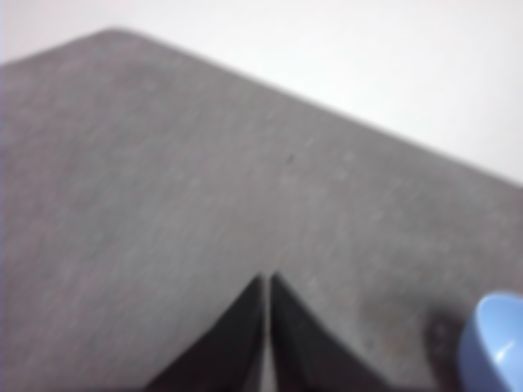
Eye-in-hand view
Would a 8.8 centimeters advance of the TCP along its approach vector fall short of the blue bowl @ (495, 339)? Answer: Yes.
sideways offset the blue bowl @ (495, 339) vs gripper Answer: 18.1 centimeters to the right.
